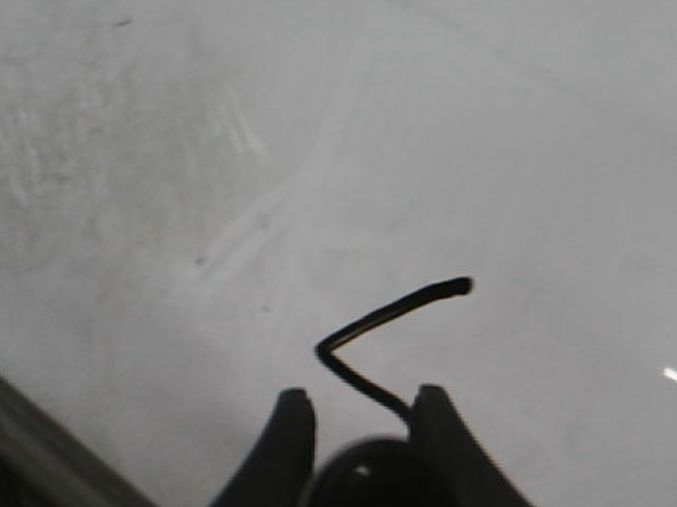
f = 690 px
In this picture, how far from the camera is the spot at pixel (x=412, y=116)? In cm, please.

18.4 cm

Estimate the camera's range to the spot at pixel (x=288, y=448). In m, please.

0.092 m

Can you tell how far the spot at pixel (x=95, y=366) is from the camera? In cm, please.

21.6 cm

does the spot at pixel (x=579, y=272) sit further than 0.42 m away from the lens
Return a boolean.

false

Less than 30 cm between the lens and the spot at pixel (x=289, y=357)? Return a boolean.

true

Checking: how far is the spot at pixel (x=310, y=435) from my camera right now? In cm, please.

9.6 cm

